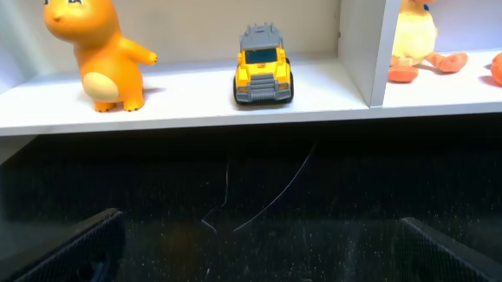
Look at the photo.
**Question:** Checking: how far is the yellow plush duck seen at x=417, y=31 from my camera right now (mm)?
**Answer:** 317 millimetres

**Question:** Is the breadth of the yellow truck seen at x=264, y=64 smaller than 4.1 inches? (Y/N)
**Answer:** Y

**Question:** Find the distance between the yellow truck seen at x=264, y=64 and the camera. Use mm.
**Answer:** 284 millimetres

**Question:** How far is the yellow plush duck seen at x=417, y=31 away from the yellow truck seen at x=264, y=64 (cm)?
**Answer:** 18.6 centimetres

